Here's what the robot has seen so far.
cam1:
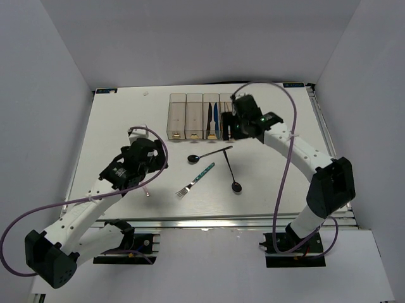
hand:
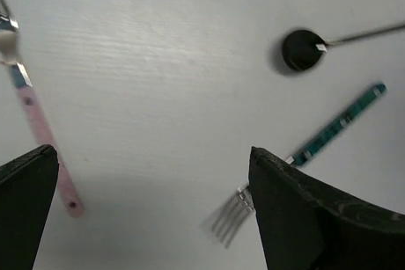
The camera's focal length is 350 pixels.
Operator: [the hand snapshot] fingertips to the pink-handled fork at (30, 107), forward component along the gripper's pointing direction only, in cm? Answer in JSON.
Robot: {"value_cm": 9.9}
